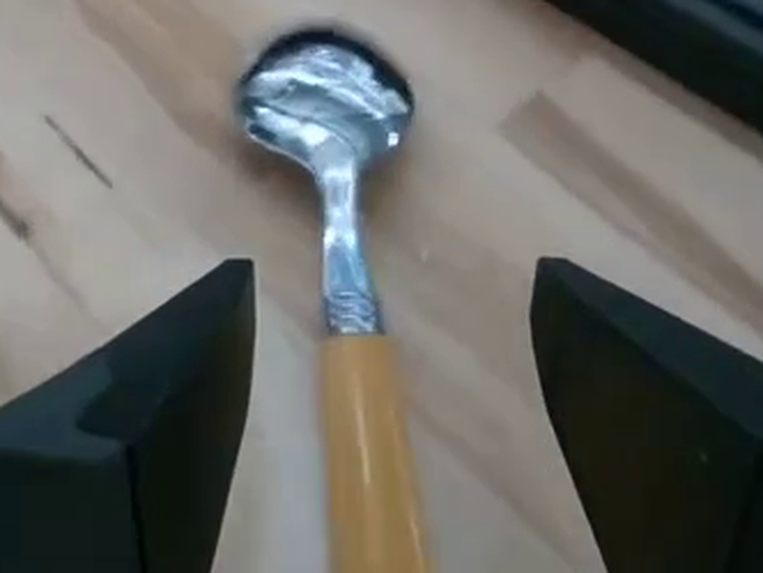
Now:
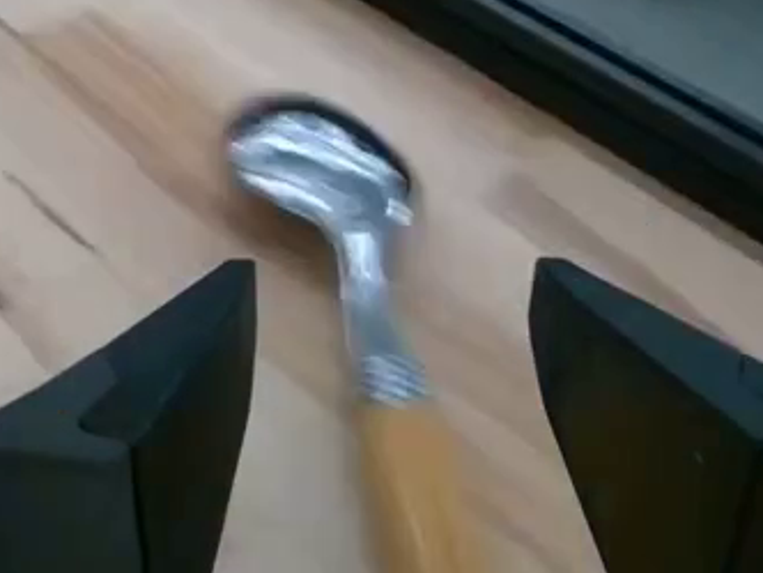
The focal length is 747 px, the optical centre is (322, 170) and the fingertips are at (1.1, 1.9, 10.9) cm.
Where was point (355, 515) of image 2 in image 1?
[316, 440]
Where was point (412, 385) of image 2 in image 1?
[378, 321]
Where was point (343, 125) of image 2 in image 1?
[359, 53]
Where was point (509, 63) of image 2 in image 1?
out of view
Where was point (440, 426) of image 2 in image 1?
[397, 355]
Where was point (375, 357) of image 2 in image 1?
[349, 293]
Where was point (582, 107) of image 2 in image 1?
[623, 19]
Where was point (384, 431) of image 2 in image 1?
[346, 362]
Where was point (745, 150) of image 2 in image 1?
out of view
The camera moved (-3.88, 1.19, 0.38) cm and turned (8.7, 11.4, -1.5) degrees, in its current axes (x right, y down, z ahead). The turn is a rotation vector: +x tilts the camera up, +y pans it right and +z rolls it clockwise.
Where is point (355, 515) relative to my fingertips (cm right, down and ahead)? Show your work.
Match in image 1: (316, 440)
Lens distortion: small
Corrected for the turn = (316, 440) rotated by (-8.7, -11.4, 1.5) degrees = (149, 583)
Shift in x = 149 - 355 = -206 px
Pixels from centre = 149 - 322 = -173 px
Depth = (focal length · move right - pixels from centre · move ahead) / shift = (747 · (-3.88) - (-173) · 0.38) / (-206) = (-2898.36 - (-65.74)) / (-206) = -2832.62 / (-206) = 13.8 cm
Right of the camera = (x - centre x) · depth / focal length = (355 - 322) · 13.8 / 747 = 0.6 cm
Down from the camera = (y - centre y) · depth / focal length = (515 - 170) · 13.8 / 747 = 6.4 cm
From the fingertips = (right, down, depth) - fingertips = (0.6, 6.4, 13.8) - (1.1, 1.9, 10.9) = (-0.5, 4.5, 2.9) cm
Would the fingertips close on that exact spot? no
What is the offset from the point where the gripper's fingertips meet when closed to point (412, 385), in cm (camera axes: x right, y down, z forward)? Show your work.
Match in image 1: (378, 321)
Lens distortion: small
Corrected for the turn = (378, 321) rotated by (-8.7, -11.4, 1.5) degrees = (222, 445)
Shift in x = 222 - 412 = -190 px
Pixels from centre = 222 - 322 = -100 px
Depth = (focal length · move right - pixels from centre · move ahead) / shift = (747 · (-3.88) - (-100) · 0.38) / (-190) = (-2898.36 - (-38)) / (-190) = -2860.36 / (-190) = 15.1 cm
Right of the camera = (x - centre x) · depth / focal length = (412 - 322) · 15.1 / 747 = 1.8 cm
Down from the camera = (y - centre y) · depth / focal length = (385 - 170) · 15.1 / 747 = 4.3 cm
From the fingertips = (right, down, depth) - fingertips = (1.8, 4.3, 15.1) - (1.1, 1.9, 10.9) = (0.7, 2.4, 4.2) cm
Would the fingertips close on that exact spot? no
